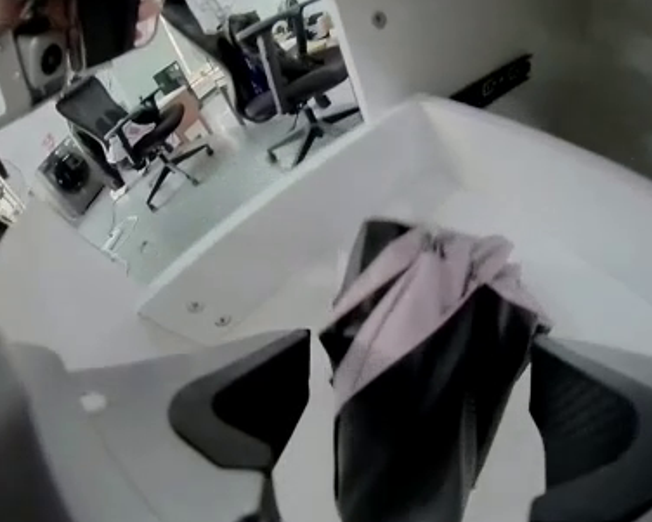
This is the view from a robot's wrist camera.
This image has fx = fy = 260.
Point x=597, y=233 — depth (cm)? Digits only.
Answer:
11.2
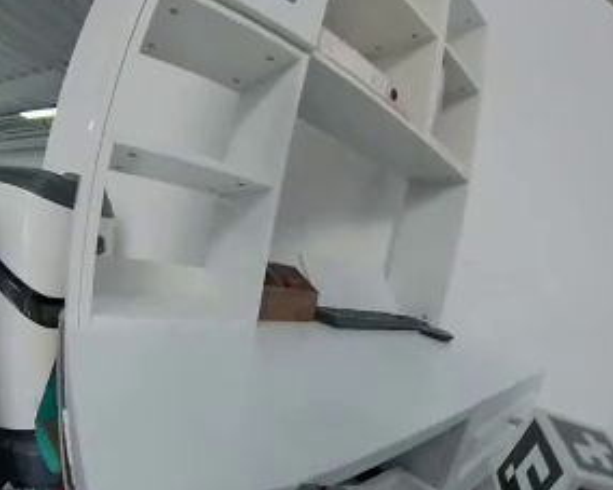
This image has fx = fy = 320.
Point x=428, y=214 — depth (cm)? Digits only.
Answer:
101.2
